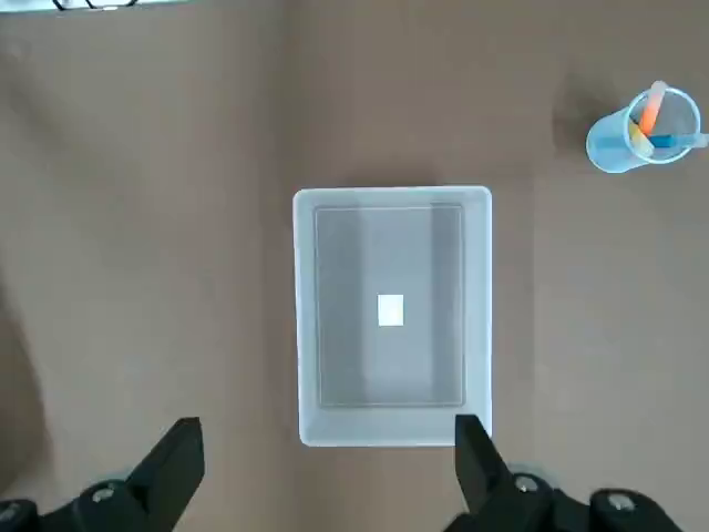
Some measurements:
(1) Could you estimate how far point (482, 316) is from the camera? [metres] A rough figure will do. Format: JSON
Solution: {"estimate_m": 0.54}
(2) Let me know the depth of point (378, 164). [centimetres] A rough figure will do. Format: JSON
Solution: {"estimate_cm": 61}
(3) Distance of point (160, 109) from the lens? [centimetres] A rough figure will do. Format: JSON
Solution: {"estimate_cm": 62}
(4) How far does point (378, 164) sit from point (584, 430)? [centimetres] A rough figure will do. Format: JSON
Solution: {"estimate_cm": 49}
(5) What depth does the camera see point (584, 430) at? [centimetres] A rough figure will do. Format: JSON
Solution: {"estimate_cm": 62}
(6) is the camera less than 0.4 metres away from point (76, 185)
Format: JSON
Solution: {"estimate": false}
